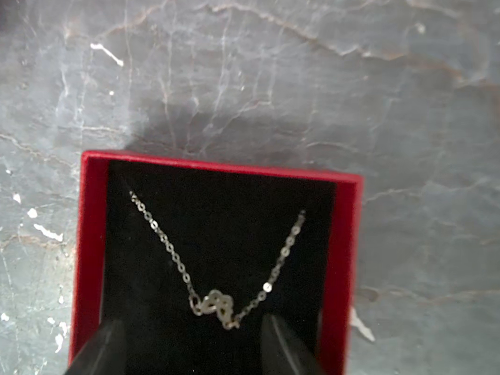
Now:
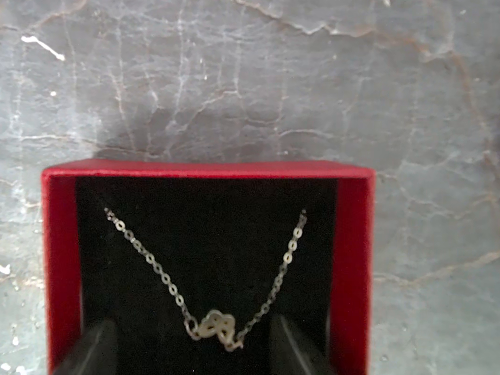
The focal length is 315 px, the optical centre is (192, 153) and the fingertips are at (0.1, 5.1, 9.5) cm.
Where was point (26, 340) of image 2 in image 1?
[69, 300]
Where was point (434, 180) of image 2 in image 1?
[460, 203]
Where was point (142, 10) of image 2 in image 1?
[192, 26]
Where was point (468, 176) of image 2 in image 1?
[498, 203]
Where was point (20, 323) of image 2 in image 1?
[66, 285]
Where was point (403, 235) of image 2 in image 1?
[423, 253]
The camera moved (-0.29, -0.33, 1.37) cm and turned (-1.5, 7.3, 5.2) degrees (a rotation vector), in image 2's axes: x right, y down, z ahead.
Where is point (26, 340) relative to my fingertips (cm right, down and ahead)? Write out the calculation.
In image 1: (69, 300)
Lens distortion: small
With the camera's turn undone = (69, 300) rotated by (1.5, -7.3, -5.2) degrees = (37, 311)
Disparity in y = 311 - 340 = -29 px
Pixels from centre = 311 - 153 = 158 px
Depth = (focal length * move down - pixels from centre * move ahead) / disparity = (315 * (-0.33) - 158 * 1.37) / (-29) = (-103.95 - 216.46) / (-29) = -320.41 / (-29) = 11.0 cm
Right of the camera: about -5.8 cm
Down from the camera: about 6.1 cm
From the fingertips = (right, down, depth) - fingertips = (-5.8, 6.1, 11.0) - (0.1, 5.1, 9.5) = (-5.9, 1.0, 1.5) cm
Is that point where the fingertips would close? no
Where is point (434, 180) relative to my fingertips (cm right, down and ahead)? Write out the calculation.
In image 1: (460, 203)
Lens distortion: small
With the camera's turn undone = (460, 203) rotated by (1.5, -7.3, -5.2) degrees = (399, 170)
Disparity in x = 399 - 434 = -35 px
Pixels from centre = 399 - 192 = 207 px
Depth = (focal length * move right - pixels from centre * move ahead) / disparity = (315 * (-0.29) - 207 * 1.37) / (-35) = (-91.35 - 283.59) / (-35) = -374.94 / (-35) = 10.7 cm
Right of the camera = (x - centre x) * depth / focal length = (434 - 192) * 10.7 / 315 = 8.2 cm
Down from the camera = (y - centre y) * depth / focal length = (180 - 153) * 10.7 / 315 = 0.9 cm
From the fingertips = (right, down, depth) - fingertips = (8.2, 0.9, 10.7) - (0.1, 5.1, 9.5) = (8.1, -4.2, 1.2) cm
Is that point where the fingertips would close? no
